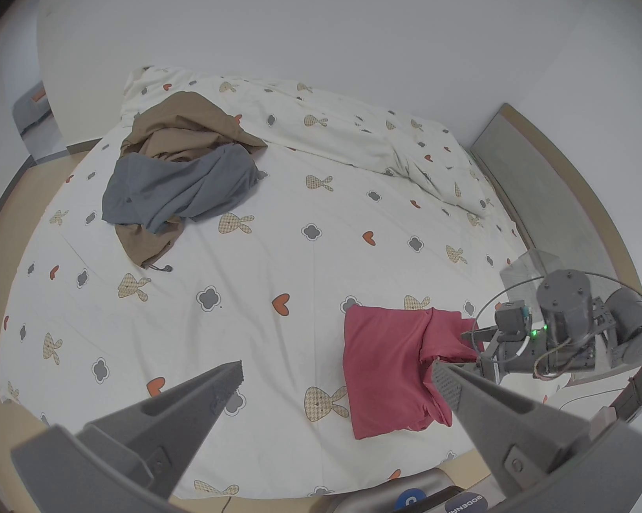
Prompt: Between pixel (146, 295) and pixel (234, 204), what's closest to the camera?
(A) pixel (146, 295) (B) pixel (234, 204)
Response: A

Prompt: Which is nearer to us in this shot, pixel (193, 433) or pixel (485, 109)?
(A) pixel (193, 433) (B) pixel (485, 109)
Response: A

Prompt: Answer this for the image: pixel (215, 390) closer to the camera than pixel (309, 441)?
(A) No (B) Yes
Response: B

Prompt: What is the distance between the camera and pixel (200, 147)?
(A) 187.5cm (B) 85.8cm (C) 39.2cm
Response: C

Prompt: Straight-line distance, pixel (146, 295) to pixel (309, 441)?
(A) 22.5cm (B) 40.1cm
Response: B

